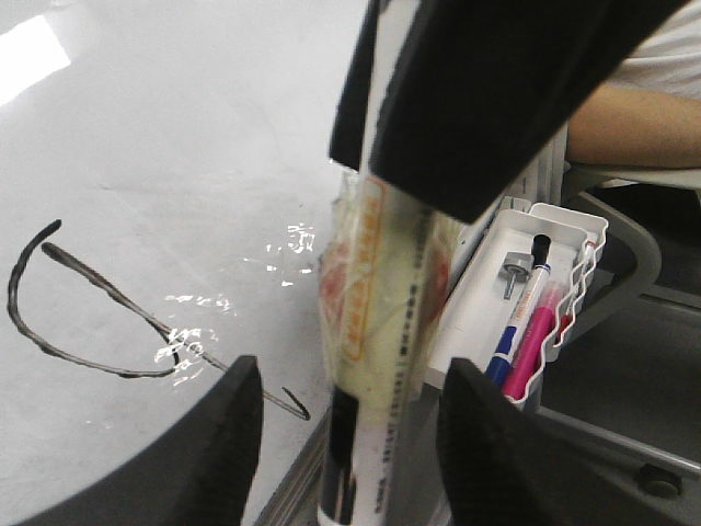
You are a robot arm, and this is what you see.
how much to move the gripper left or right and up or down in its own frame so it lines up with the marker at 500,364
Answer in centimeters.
The gripper should go 12.0cm to the right and 16.6cm down.
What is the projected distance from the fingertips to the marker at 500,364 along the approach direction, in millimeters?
About 263mm along the axis.
